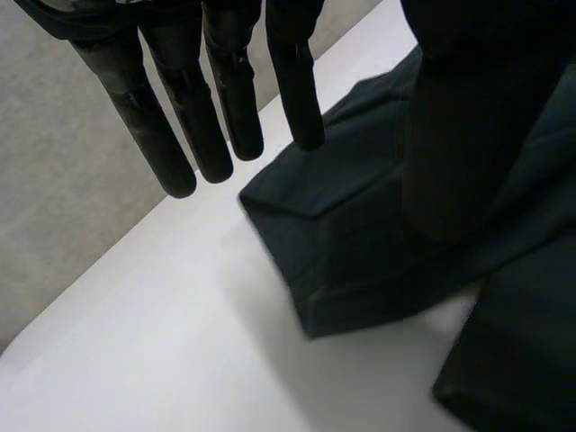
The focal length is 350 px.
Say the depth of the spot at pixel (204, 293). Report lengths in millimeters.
Approximately 299 millimeters.
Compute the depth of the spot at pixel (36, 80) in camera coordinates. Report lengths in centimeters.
Approximately 47.2 centimeters.
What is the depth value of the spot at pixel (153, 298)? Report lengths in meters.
Approximately 0.352 meters.
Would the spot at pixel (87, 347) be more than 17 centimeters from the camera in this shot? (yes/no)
Yes.
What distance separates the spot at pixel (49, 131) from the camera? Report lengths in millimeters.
Approximately 493 millimeters.
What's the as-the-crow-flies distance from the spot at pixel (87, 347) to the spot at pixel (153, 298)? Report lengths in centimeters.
Approximately 9.2 centimeters.
